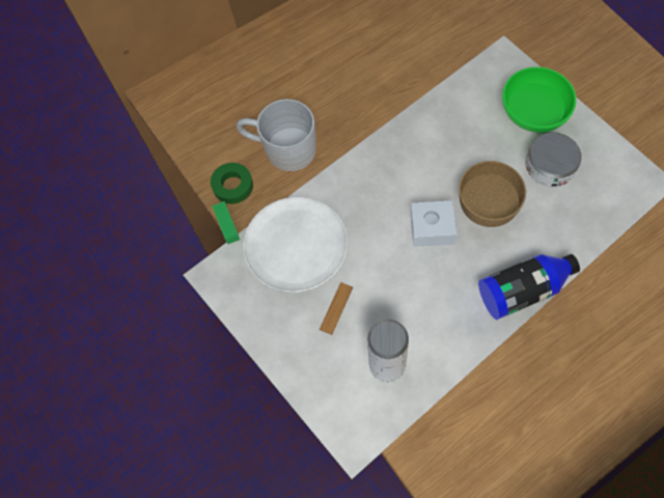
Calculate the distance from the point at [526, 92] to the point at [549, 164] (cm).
16.2
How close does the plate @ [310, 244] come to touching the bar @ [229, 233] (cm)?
0.9
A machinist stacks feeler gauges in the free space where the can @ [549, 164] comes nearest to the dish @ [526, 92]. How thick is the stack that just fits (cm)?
0.9
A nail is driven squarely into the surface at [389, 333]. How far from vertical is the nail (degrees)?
0
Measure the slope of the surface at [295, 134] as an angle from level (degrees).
1
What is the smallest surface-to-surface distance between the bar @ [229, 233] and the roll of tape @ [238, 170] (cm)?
0.7
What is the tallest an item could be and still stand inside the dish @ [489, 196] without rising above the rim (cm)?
3.0
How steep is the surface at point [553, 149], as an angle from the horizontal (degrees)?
0
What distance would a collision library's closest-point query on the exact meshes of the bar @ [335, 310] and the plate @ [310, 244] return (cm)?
1.5
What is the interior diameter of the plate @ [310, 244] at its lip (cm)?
15.5
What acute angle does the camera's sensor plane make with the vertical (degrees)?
66
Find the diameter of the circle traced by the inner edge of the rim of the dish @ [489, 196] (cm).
9.9
